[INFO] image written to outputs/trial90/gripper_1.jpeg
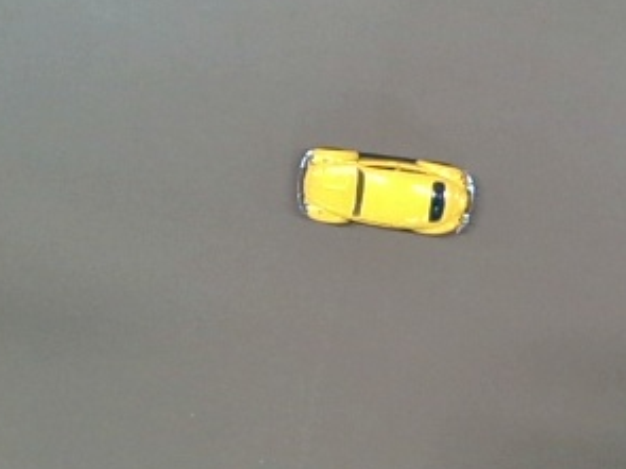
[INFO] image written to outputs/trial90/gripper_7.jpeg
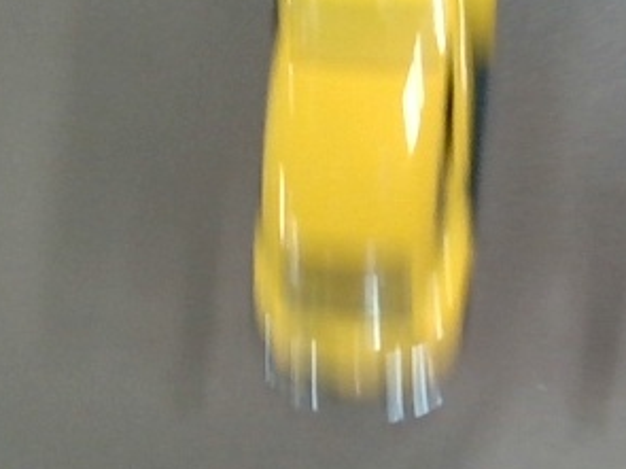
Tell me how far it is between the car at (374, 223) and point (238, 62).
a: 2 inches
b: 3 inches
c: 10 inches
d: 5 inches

b

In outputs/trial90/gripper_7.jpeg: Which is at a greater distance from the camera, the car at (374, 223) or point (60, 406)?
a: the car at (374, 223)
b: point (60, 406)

b

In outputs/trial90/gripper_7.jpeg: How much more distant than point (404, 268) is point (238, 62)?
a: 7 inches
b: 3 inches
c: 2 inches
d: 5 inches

c

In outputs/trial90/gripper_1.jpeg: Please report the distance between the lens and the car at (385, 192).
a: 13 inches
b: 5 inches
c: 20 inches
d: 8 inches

c

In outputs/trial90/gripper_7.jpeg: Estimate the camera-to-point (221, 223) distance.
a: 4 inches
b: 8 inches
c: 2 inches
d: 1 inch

b

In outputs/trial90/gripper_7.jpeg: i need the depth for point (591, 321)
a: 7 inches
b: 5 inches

a

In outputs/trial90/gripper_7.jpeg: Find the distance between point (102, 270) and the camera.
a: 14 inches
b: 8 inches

b

